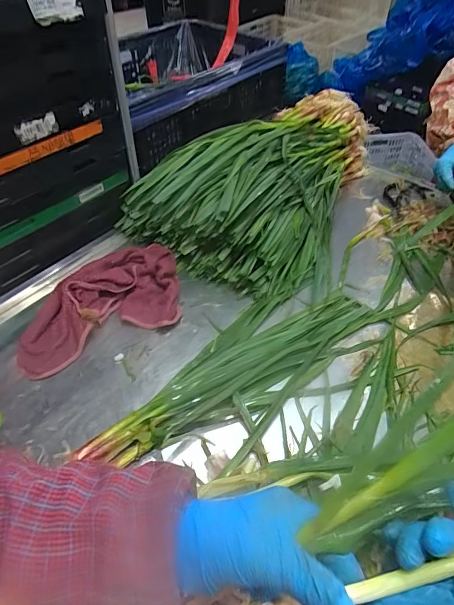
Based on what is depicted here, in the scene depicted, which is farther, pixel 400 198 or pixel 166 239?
pixel 400 198

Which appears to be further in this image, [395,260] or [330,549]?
[395,260]

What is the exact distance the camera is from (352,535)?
0.304 meters

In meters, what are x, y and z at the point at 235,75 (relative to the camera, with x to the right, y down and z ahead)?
(0.020, -0.569, 1.017)

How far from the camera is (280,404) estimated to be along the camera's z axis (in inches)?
24.06

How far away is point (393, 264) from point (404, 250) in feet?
0.178

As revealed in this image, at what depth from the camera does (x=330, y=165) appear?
96.3cm

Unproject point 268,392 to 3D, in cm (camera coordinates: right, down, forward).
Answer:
(6.4, 14.1, 63.2)

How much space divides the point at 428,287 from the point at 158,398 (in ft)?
1.870

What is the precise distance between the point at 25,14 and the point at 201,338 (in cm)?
53.4

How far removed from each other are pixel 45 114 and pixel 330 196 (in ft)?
1.956

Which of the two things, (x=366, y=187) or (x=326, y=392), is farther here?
(x=366, y=187)

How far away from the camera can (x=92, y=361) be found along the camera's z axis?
0.674m

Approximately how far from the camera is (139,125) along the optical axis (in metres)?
0.870

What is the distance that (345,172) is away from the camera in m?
1.043

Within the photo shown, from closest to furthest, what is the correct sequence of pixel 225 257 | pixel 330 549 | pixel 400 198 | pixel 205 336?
pixel 330 549 → pixel 205 336 → pixel 225 257 → pixel 400 198

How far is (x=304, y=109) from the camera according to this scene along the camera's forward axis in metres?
1.039

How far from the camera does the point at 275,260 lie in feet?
2.492

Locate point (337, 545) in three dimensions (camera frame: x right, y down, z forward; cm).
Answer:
(8.1, 17.8, 29.8)

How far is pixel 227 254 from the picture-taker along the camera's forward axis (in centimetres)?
77.7

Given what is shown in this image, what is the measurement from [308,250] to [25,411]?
586 millimetres

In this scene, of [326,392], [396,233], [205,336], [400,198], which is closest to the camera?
[326,392]

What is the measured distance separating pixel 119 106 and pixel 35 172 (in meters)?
0.205
